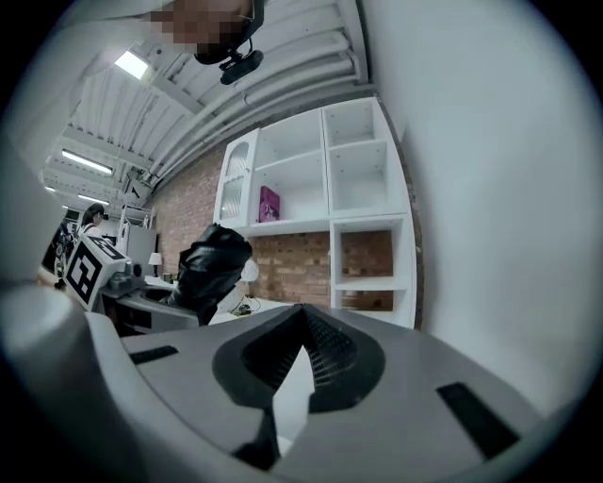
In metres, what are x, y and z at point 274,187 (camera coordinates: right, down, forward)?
(-0.210, -0.354, 0.906)

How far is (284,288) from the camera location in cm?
92.9

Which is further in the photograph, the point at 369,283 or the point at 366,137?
the point at 366,137

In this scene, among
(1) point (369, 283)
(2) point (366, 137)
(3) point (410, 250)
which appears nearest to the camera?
(3) point (410, 250)

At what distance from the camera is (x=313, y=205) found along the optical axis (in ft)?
2.804

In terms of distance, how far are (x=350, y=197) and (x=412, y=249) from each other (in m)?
0.449

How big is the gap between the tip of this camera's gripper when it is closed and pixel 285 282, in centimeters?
86.5

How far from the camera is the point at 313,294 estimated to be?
33.68 inches

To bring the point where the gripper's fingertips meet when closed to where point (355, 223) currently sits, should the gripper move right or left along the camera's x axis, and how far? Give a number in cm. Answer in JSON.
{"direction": "right", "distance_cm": 21.2}

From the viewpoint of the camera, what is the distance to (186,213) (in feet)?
5.036

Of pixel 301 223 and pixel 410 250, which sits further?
pixel 301 223

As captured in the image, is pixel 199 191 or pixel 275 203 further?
pixel 199 191

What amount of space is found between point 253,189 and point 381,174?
720 millimetres

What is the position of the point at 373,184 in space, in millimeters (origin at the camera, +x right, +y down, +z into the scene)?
(377, -314, 727)

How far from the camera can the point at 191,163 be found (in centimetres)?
173.2

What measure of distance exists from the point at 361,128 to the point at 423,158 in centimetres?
43.9

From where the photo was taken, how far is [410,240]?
17.61 inches

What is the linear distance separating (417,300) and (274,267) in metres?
0.921

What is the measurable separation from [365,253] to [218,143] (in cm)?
217.0

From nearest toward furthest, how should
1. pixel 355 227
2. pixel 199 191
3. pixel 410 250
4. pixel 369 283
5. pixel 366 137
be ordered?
1. pixel 410 250
2. pixel 369 283
3. pixel 355 227
4. pixel 366 137
5. pixel 199 191

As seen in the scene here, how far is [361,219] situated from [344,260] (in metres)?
0.349

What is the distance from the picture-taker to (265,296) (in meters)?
0.970

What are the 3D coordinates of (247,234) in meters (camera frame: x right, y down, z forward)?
(-0.410, -0.041, 0.949)

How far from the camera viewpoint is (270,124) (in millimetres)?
1210

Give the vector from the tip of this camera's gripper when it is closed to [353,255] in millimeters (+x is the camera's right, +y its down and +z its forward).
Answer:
(284, 33, 698)

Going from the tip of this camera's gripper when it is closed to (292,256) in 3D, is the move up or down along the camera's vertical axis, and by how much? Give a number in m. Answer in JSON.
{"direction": "down", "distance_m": 0.052}

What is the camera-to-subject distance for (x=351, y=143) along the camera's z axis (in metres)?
0.572
